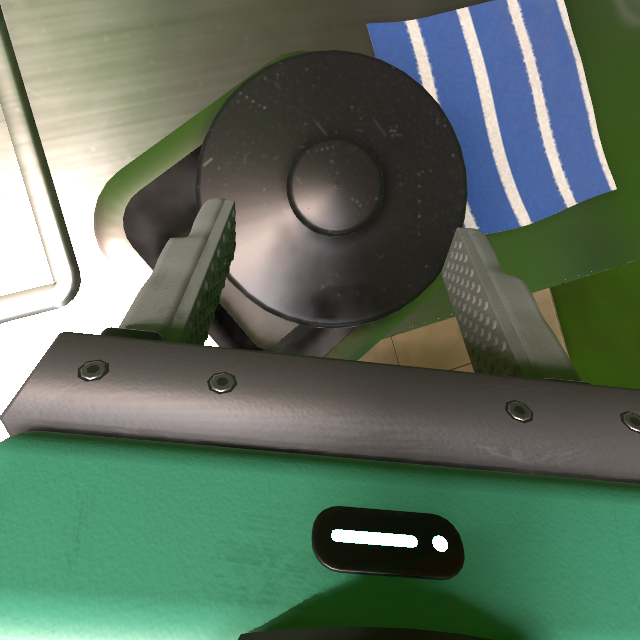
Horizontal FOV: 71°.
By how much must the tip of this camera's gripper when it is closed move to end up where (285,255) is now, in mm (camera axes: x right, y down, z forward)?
(-27, -5, 75)

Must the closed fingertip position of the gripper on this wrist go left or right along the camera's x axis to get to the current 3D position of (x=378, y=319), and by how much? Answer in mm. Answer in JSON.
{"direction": "right", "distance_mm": 24}

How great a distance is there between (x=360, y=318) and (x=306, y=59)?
13.8 centimetres

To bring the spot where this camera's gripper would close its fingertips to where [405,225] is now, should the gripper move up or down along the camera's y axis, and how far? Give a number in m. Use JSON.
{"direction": "up", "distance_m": 0.021}

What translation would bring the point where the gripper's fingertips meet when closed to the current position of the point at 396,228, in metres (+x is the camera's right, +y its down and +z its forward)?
(0.033, -0.019, 0.077)

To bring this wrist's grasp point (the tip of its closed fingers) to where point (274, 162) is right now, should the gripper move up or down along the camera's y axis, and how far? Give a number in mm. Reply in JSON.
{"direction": "up", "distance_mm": 53}

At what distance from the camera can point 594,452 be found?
0.071 m

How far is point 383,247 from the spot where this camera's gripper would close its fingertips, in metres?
0.082

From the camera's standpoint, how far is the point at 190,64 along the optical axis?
34.1 cm

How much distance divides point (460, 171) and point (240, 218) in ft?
0.396

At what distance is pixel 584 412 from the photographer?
78 mm

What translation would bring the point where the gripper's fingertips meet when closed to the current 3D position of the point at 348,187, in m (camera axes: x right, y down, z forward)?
(0.006, -0.037, 0.061)

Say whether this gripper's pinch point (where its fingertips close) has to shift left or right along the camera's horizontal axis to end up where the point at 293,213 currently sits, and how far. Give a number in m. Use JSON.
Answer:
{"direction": "left", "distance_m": 0.022}

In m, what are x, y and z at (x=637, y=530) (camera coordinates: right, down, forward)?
(0.043, 0.029, 0.061)

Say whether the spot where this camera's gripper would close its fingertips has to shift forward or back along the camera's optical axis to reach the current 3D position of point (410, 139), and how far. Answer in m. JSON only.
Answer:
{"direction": "forward", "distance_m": 0.074}

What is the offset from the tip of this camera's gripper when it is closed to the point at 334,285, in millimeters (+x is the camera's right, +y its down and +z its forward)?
(-1, 11, 78)

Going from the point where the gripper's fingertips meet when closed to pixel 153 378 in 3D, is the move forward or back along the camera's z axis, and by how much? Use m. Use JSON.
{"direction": "back", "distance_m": 0.090}

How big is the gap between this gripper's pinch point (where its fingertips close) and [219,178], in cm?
10.4

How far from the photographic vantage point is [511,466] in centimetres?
6.8

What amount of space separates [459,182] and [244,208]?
116mm
